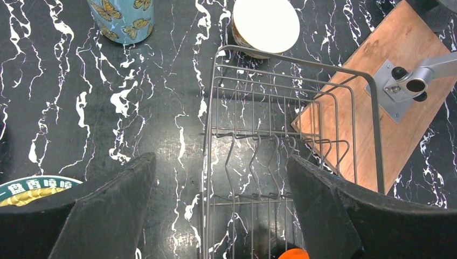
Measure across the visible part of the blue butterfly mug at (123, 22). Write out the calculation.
Physical span ≈ 7.7 cm
Edge pixels: (96, 22), (153, 22)
Span in the image = 153 - 96 = 57 px
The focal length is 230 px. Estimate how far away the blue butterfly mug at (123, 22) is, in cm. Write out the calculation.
Depth = focal length × physical span / span in the image = 230 × 7.7 / 57 = 31.1 cm
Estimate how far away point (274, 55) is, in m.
0.344
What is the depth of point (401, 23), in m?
0.520
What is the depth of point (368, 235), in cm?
6.7
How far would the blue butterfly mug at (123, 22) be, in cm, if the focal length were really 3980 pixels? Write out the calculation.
Depth = focal length × physical span / span in the image = 3980 × 7.7 / 57 = 537.6 cm
